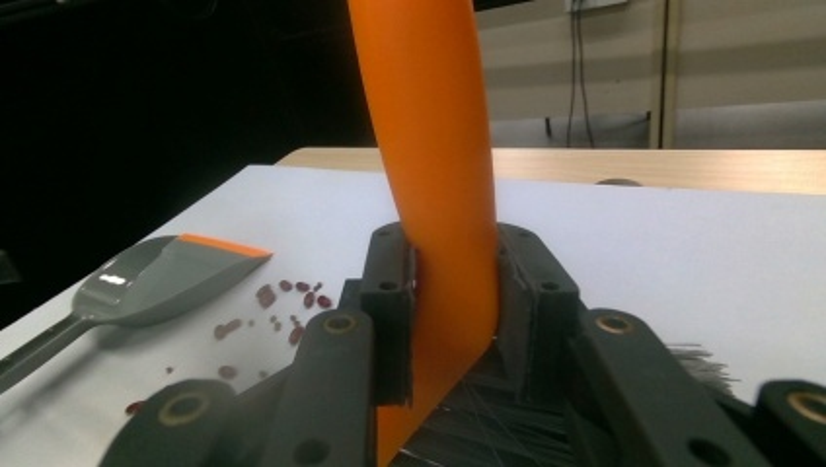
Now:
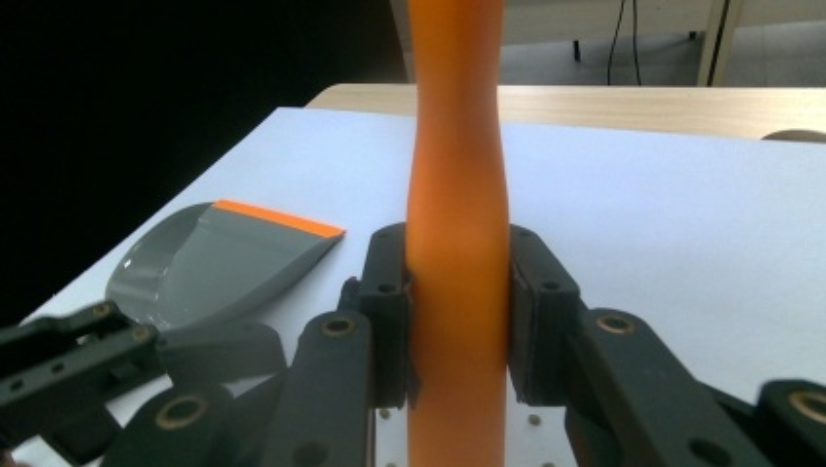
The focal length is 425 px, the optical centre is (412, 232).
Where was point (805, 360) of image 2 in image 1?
hidden
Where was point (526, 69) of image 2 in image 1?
[504, 142]
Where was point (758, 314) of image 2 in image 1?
hidden
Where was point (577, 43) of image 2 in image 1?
[548, 121]
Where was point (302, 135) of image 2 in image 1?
[262, 185]
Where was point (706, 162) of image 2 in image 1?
[537, 199]
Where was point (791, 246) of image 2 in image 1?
[570, 254]
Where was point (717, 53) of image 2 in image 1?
[662, 130]
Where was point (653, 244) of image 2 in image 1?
hidden
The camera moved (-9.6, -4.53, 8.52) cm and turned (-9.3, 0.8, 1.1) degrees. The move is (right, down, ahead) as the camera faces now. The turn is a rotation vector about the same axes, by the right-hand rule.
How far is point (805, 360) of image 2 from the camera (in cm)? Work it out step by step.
In image 1: hidden, so can't triangulate
Depth ~ 19.3 cm
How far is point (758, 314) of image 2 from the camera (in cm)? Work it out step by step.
In image 1: hidden, so can't triangulate
Depth ~ 21.3 cm
